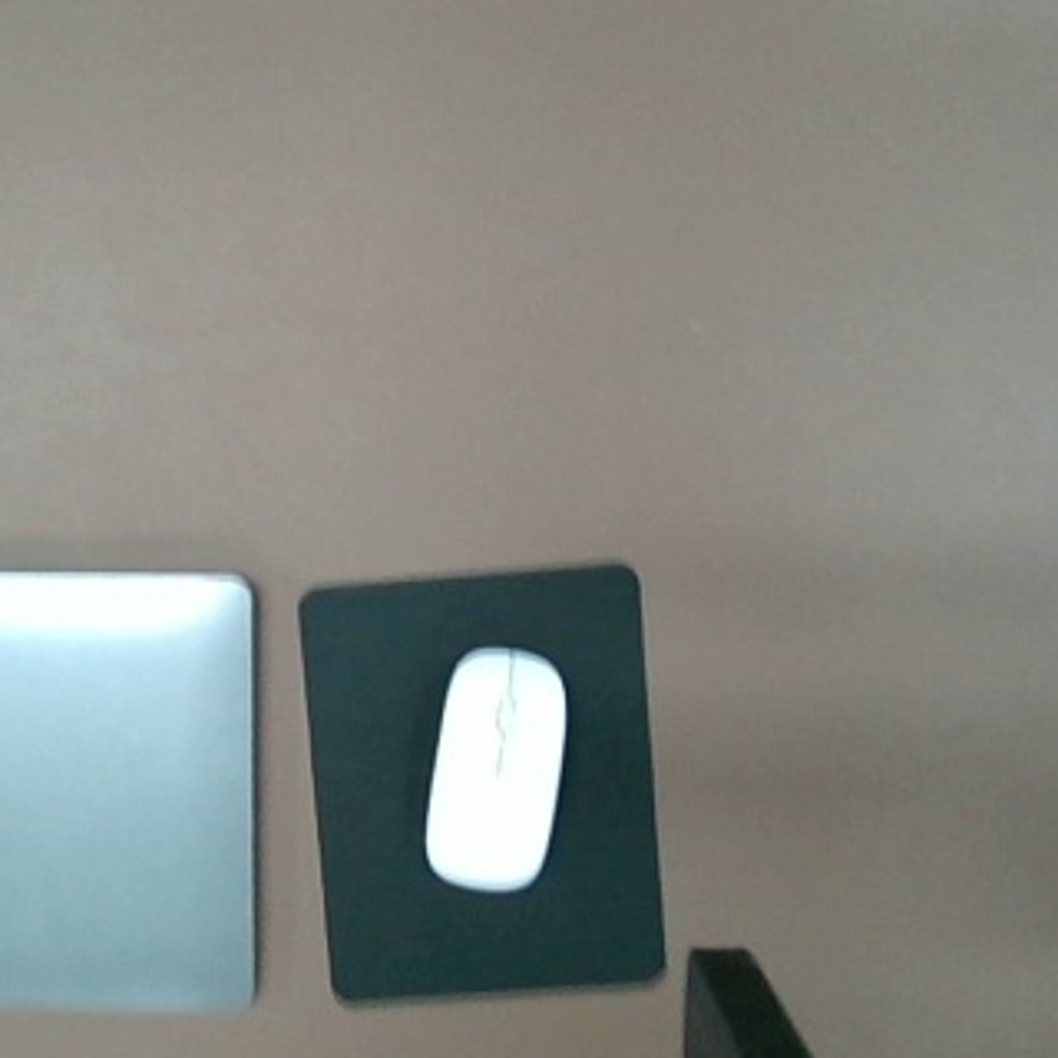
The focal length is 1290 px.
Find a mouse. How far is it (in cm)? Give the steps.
Location: (494, 768)
Endpoints: (482, 892), (512, 649)
Apparent span = √((512 - 482)² + (892 - 649)²) = 245 px
Actual span ≈ 11.7 cm
Depth = focal length × actual span / apparent span = 1290 × 11.7 / 245 = 61.6 cm
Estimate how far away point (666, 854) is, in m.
0.621
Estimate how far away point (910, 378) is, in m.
0.606
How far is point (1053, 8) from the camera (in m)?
0.595
